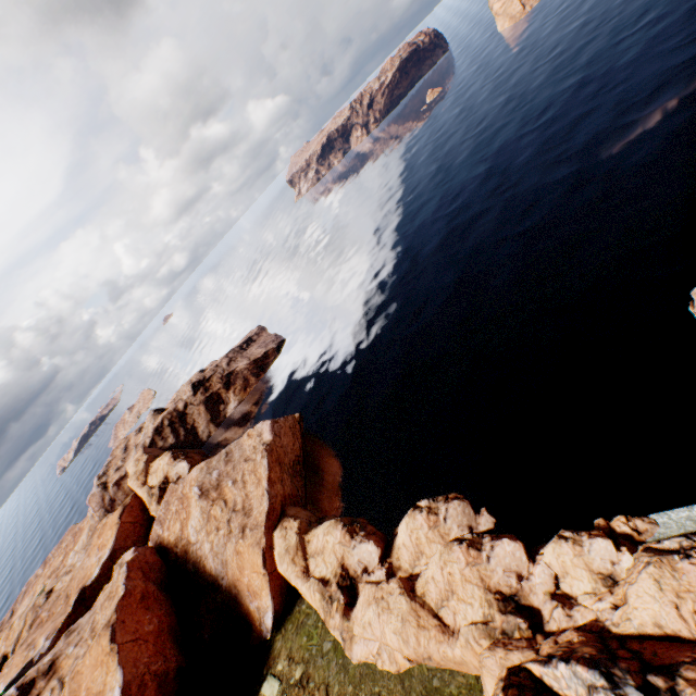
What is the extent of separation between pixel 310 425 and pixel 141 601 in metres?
27.3

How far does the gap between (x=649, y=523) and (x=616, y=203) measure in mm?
32986

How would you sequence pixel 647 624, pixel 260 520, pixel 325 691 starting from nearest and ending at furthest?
pixel 647 624 → pixel 325 691 → pixel 260 520

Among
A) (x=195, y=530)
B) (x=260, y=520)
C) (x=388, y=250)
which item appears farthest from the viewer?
(x=388, y=250)

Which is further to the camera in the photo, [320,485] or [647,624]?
[320,485]

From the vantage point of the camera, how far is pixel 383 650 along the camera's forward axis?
80.8ft

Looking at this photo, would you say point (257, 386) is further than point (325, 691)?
Yes

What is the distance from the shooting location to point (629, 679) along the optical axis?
13.4m

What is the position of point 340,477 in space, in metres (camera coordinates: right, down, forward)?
(-0.84, 15.44, 41.34)

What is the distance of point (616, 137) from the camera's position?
44.2 metres

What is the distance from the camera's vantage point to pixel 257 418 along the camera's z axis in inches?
2606

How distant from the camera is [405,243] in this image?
6775cm

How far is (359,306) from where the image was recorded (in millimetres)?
65000

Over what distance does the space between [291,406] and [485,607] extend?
4281 cm

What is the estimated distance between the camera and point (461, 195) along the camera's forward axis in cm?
6366

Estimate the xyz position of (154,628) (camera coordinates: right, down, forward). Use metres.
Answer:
(-19.69, 28.57, 35.50)

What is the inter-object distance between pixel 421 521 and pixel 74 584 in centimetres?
6153

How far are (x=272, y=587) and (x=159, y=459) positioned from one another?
42036mm

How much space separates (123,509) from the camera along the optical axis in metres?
60.2

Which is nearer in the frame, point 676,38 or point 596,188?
point 596,188

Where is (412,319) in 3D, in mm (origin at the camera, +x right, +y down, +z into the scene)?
(9448, -4208, 50812)

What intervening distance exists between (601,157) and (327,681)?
203ft

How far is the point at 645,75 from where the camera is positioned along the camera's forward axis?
1877 inches
